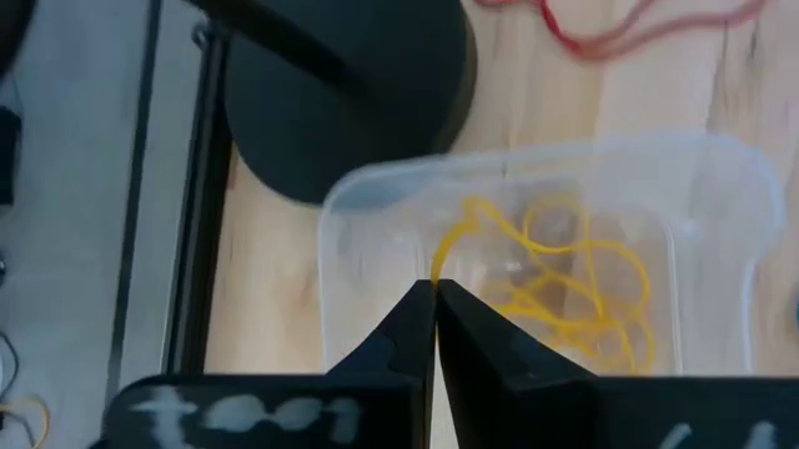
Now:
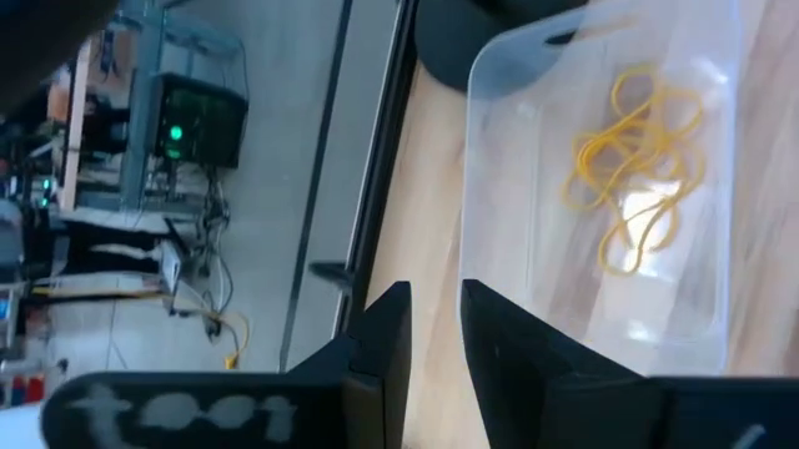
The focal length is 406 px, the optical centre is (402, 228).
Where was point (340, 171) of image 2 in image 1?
[163, 207]
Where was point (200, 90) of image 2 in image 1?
out of view
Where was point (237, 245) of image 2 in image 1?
[22, 306]
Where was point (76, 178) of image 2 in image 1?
out of view
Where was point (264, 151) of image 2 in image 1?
[52, 183]
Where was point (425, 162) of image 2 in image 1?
[260, 295]
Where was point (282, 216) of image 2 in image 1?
[89, 265]
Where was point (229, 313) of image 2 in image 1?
[15, 399]
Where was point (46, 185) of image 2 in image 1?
out of view
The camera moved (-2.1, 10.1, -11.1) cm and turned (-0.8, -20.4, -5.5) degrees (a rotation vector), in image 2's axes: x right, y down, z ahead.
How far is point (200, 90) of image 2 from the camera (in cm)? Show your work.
In image 1: out of view, so can't triangulate
Depth ≈ 239.5 cm
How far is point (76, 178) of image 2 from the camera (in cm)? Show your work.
In image 1: out of view, so can't triangulate
Depth ≈ 221.1 cm
